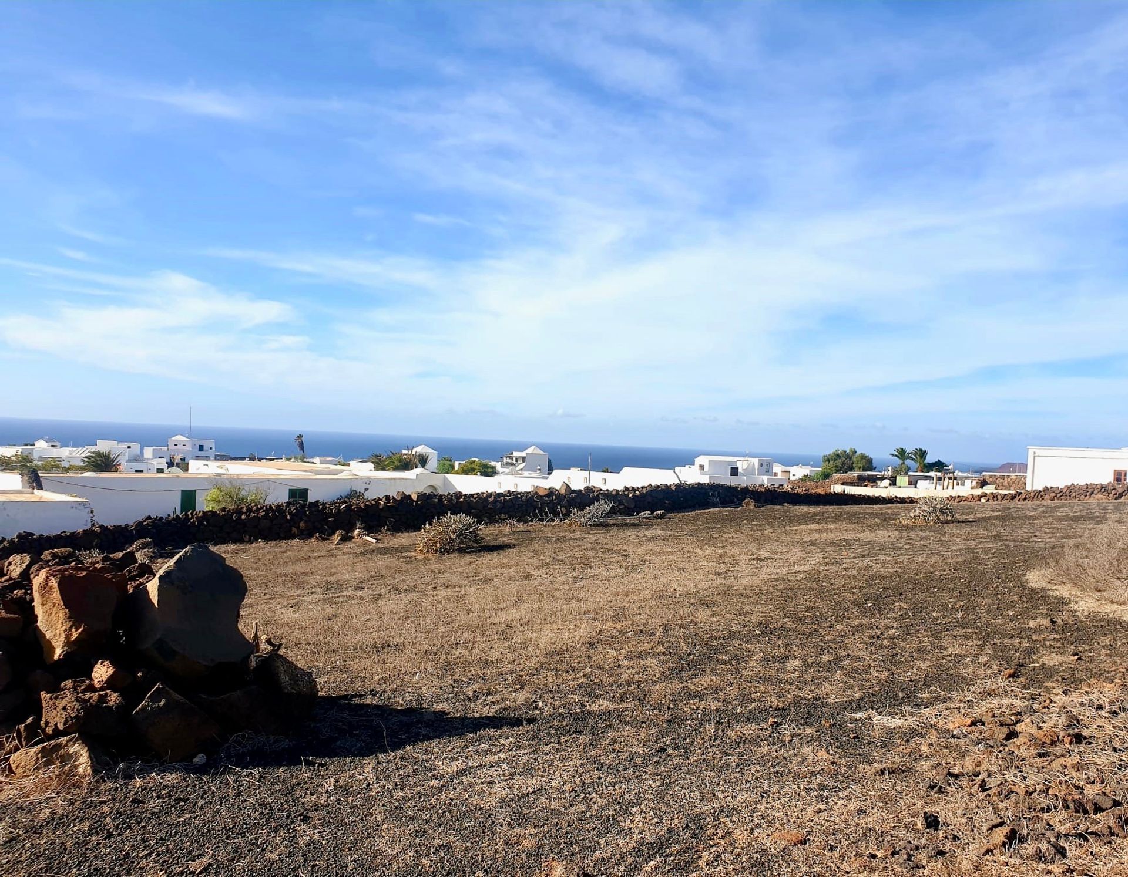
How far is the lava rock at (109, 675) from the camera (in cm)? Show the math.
Edge pixels: (90, 676), (132, 676)
Physical size ≈ 25.1 cm
Size in the image = 132 - 90 = 42 px
Focal length ≈ 810 px
Distance from the camera = focal length · physical size / size in the image = 810 · 25.1 / 42 = 484.1 cm
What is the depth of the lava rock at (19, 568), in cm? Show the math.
Edge pixels: (4, 561), (38, 561)
Physical size ≈ 26.6 cm
Size in the image = 38 - 4 = 34 px
Distance from the camera = focal length · physical size / size in the image = 810 · 26.6 / 34 = 633.7 cm
